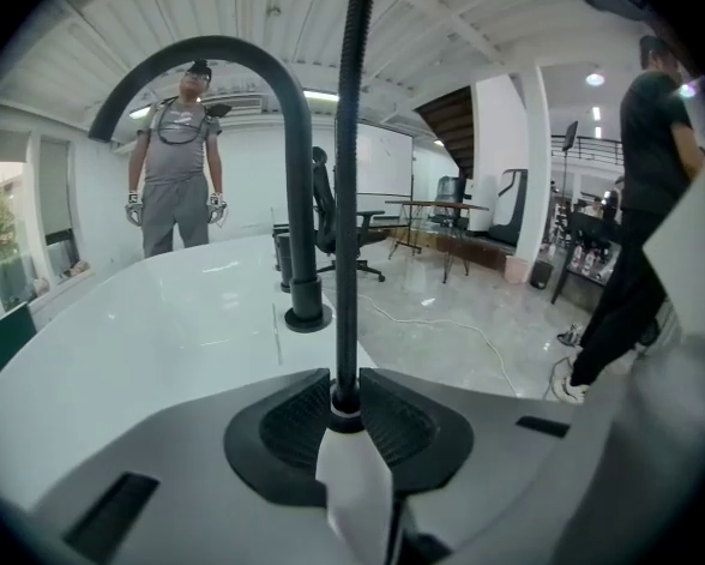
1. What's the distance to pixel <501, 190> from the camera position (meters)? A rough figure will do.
~1.98 m.
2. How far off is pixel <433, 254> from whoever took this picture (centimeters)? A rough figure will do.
~251 cm.
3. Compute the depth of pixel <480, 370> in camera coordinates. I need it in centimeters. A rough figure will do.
~73 cm.
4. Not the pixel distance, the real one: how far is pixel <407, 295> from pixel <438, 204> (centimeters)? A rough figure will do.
~82 cm.
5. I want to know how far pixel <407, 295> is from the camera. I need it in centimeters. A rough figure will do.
~142 cm.
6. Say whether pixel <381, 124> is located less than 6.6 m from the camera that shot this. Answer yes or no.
Yes.
